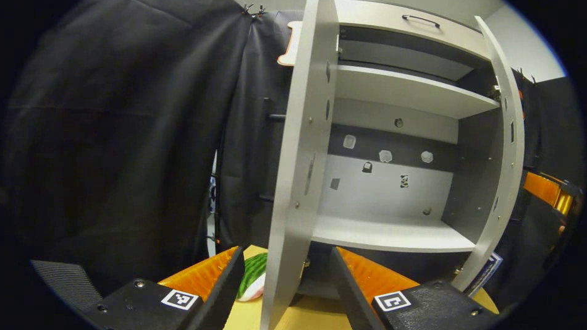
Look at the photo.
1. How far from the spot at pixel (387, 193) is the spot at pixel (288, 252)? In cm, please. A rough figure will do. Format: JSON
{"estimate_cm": 56}
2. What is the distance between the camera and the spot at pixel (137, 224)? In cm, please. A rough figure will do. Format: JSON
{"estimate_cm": 44}
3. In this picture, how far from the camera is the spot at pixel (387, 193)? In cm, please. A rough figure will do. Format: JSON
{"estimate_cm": 65}
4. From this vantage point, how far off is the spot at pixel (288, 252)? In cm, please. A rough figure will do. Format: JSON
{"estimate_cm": 21}
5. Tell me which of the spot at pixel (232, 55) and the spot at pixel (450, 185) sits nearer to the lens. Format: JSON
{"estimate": "spot at pixel (450, 185)"}
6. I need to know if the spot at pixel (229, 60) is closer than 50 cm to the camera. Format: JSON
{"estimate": false}
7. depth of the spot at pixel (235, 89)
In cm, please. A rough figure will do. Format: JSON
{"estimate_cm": 78}
